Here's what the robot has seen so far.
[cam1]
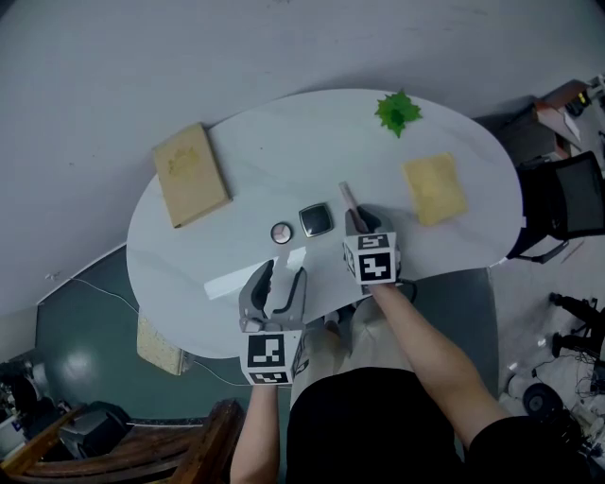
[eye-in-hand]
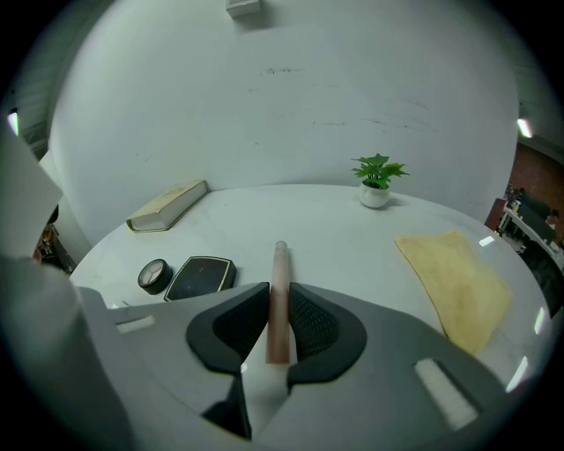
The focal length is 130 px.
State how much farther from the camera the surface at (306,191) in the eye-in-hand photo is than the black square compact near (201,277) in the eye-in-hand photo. Estimated 20.8 cm.
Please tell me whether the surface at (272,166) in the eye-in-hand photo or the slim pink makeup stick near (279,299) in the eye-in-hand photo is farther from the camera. The surface at (272,166) in the eye-in-hand photo, I'd say.
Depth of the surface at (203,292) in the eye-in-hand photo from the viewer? It's 11.1 cm away.
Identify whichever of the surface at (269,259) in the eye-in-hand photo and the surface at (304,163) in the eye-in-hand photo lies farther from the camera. The surface at (304,163) in the eye-in-hand photo is deeper.
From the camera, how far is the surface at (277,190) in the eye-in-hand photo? Depth: 35.5 cm.
